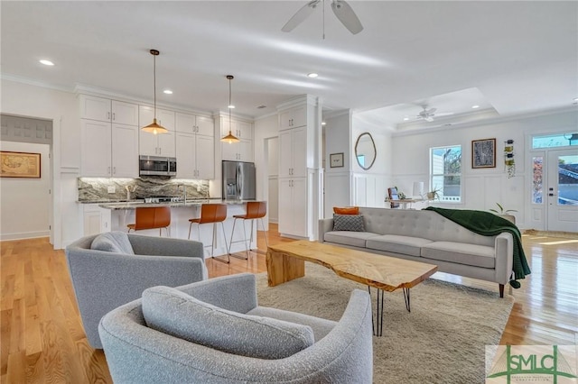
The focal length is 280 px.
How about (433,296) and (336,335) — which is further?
(433,296)

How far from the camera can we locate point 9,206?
227 inches

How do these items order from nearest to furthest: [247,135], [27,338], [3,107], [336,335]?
[336,335]
[27,338]
[3,107]
[247,135]

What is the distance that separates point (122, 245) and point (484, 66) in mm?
5143

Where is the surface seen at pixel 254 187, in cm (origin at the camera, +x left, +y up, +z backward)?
(89, 13, -705)

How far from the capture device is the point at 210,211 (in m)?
3.89

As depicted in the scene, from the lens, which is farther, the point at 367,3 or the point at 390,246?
the point at 390,246

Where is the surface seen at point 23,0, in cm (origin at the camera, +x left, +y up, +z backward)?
(252, 182, -261)

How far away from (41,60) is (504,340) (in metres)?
6.14

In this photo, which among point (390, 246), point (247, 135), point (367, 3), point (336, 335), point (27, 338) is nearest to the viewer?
point (336, 335)

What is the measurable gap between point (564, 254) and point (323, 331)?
519 centimetres

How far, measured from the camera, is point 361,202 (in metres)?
7.35

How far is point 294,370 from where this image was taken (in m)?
0.60

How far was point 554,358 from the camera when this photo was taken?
1.78 meters

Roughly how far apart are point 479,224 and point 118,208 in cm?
424

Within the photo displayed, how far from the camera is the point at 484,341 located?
1942 millimetres

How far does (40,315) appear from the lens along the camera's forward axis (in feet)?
7.93

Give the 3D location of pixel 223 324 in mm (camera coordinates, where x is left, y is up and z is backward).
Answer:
(173, -350, -729)

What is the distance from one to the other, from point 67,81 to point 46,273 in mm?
3195

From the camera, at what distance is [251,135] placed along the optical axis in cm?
712

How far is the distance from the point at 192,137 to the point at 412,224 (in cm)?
495

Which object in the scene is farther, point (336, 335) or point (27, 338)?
point (27, 338)

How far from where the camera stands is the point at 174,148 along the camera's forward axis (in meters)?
6.01
